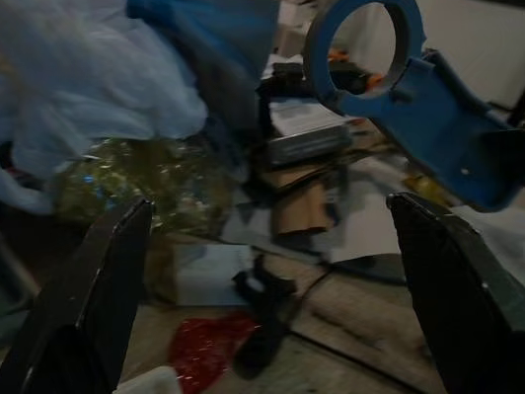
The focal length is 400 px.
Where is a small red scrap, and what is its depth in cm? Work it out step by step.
Location: (204, 353)
Edges: (178, 328), (229, 363)
Size in pixels = √((229 − 178)² + (363 − 328)²) = 62 px
Actual size ≈ 3.4 cm
Depth = focal length × actual size / size in pixels = 400 × 3.4 / 62 = 21.9 cm
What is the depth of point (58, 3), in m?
0.221
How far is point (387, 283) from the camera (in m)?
0.294
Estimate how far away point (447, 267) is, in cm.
8.1
